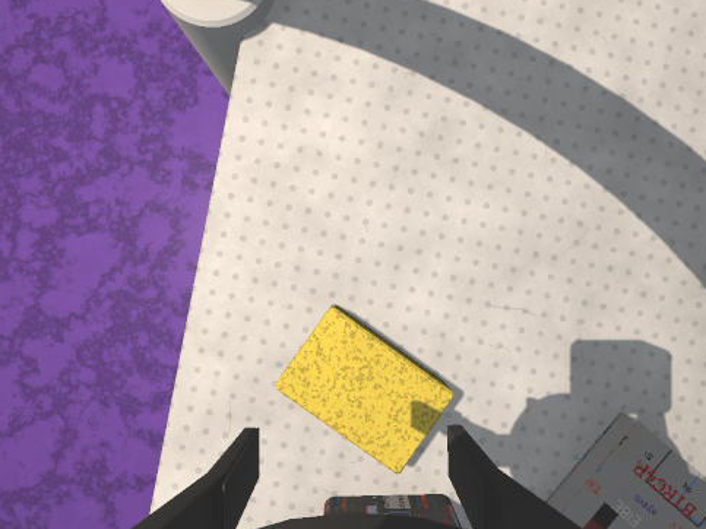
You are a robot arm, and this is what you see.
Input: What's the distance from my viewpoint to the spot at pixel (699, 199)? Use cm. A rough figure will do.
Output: Approximately 30 centimeters.
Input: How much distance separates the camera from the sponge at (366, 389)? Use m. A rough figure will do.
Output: 0.27 meters from the camera.
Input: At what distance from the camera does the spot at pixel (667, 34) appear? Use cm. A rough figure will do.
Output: Somewhere near 30 centimeters.
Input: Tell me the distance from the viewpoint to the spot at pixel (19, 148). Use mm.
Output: Roughly 1202 millimeters.
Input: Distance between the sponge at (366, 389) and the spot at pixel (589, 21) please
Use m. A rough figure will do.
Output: The distance is about 0.34 meters.
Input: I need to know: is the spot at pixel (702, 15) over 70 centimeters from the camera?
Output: no
